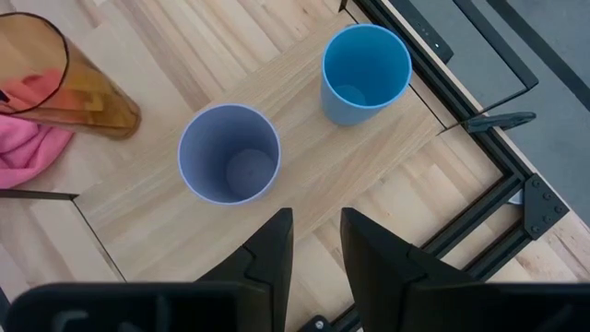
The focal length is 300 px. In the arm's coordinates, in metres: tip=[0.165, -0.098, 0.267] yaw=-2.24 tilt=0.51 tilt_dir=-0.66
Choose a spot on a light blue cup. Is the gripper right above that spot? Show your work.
Light blue cup: at (365, 61)
Spot straight below the gripper: (303, 216)
Error right in the picture ~ 0.062 m
Error up in the picture ~ 0.160 m
Picture right, in the arm's axes = (cos(yaw), sin(yaw)) = (cos(-2.24), sin(-2.24)) = (-0.620, -0.784)
Picture up, in the arm's axes = (-sin(yaw), cos(yaw)) = (0.784, -0.620)
Move = error right * picture right + error up * picture up = 0.062 * (-0.620, -0.784) + 0.160 * (0.784, -0.620) = (0.087, -0.148) m
Target = tip + move = (0.165, -0.098) + (0.087, -0.148) = (0.252, -0.246) m
Length of the move = sqrt(0.087**2 + (-0.148)**2) = 0.172 m
Lined up (within 0.02 m)? 0.172 >= 0.02, so no
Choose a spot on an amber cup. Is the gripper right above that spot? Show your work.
Amber cup: at (58, 92)
Spot straight below the gripper: (303, 216)
Error right in the picture ~ -0.206 m
Error up in the picture ~ 0.100 m
Picture right, in the arm's axes = (cos(yaw), sin(yaw)) = (cos(-2.24), sin(-2.24)) = (-0.620, -0.784)
Picture up, in the arm's axes = (-sin(yaw), cos(yaw)) = (0.784, -0.620)
Move = error right * picture right + error up * picture up = -0.206 * (-0.620, -0.784) + 0.100 * (0.784, -0.620) = (0.206, 0.100) m
Target = tip + move = (0.165, -0.098) + (0.206, 0.100) = (0.371, 0.002) m
Length of the move = sqrt(0.206**2 + 0.100**2) = 0.229 m
Lined up (within 0.02 m)? 0.229 >= 0.02, so no
